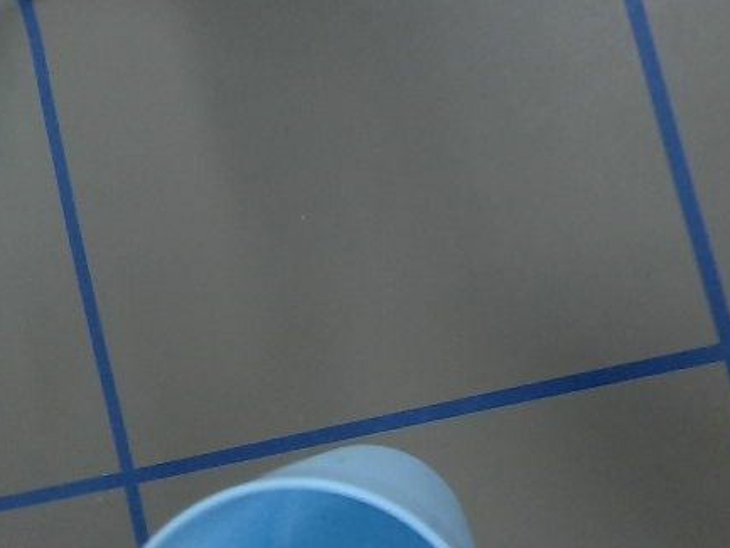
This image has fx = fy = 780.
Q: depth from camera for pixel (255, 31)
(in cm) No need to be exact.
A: Looks like 51cm.
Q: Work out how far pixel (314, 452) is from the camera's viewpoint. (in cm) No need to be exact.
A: Somewhere near 50cm.
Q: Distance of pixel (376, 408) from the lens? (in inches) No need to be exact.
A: It's roughly 19in from the lens.
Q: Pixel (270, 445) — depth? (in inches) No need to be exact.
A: That's 20in.
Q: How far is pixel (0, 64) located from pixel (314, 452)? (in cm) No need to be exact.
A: Estimated: 35cm.
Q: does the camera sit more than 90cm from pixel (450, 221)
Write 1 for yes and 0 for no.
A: 0
